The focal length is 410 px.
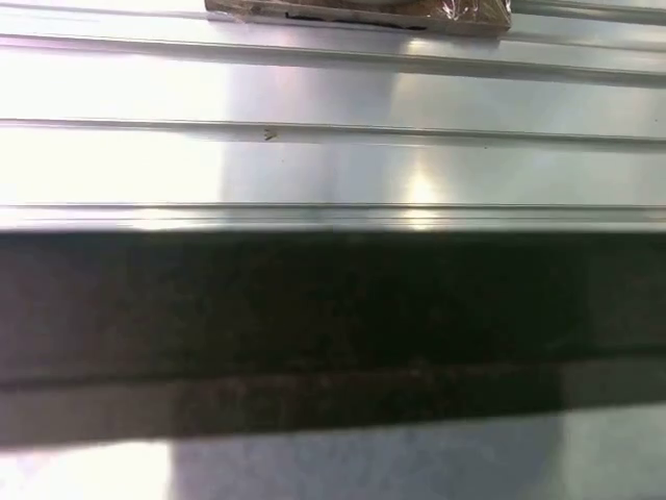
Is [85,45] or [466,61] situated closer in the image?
[85,45]

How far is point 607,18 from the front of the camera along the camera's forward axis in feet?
0.764

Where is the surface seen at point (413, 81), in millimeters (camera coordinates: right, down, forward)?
(42, -87, 207)

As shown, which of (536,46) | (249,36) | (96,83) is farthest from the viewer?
(536,46)

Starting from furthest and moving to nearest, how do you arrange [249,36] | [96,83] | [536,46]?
[536,46]
[249,36]
[96,83]

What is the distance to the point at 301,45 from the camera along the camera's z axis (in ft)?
0.676

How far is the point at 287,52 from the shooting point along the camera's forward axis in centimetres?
20.4

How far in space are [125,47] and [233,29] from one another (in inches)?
2.02

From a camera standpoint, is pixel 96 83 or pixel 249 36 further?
pixel 249 36

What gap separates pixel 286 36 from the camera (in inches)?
8.10

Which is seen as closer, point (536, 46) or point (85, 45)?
point (85, 45)

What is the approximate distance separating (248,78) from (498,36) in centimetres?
13.7

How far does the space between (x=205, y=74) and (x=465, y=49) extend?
0.135 metres

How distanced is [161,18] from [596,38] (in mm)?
233

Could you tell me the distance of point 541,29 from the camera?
0.225 metres

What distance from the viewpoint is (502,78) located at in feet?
0.712

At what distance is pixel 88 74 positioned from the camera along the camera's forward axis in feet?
0.602

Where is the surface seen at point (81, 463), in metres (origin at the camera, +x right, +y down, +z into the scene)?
(-0.096, 0.081, 0.158)

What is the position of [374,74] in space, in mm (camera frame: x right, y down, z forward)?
(22, -90, 206)

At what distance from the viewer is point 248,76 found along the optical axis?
0.639ft

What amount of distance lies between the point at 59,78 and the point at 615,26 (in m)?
0.292

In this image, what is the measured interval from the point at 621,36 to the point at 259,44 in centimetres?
20.4

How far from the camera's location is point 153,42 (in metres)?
0.193
